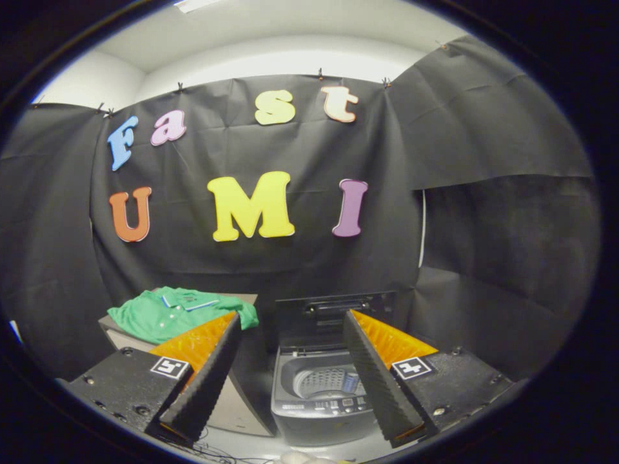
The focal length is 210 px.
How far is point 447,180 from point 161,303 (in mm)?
1026

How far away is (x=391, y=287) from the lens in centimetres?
91.8

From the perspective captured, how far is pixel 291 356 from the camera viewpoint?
519 mm

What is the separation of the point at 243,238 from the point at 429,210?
835 millimetres

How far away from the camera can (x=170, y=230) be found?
798 millimetres

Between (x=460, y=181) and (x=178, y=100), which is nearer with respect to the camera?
(x=460, y=181)

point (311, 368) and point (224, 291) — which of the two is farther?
point (224, 291)

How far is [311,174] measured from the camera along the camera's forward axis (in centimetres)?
85.6

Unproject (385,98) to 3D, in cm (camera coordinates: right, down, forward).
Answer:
(41.5, -80.5, 81.6)

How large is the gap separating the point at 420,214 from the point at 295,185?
58.3cm

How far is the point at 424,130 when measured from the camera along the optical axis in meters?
0.669

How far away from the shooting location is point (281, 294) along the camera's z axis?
92.2cm

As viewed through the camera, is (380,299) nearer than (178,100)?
Yes

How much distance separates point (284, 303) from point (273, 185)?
54.2 centimetres

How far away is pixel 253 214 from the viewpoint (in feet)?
2.723

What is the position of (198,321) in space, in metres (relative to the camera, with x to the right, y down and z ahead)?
(-0.235, 0.221, 0.357)

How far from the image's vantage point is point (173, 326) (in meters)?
0.324
